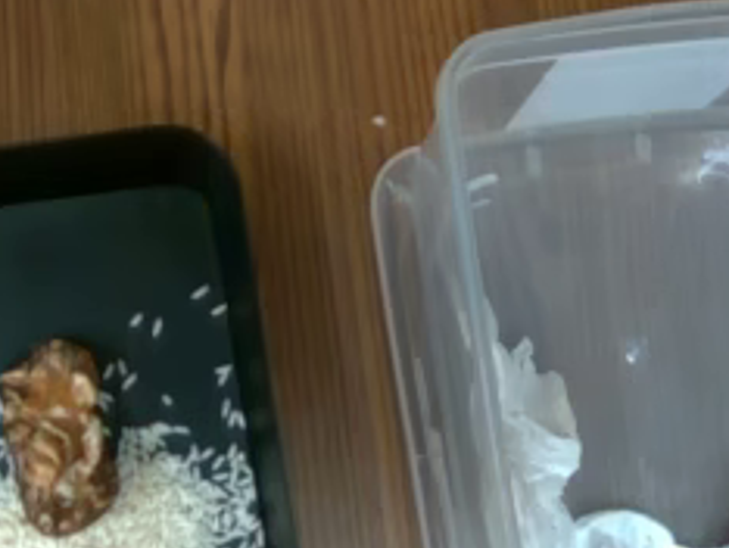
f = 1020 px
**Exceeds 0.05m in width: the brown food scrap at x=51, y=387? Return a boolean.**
False

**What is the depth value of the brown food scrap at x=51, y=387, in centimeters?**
35.5

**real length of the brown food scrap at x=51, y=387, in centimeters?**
6.6

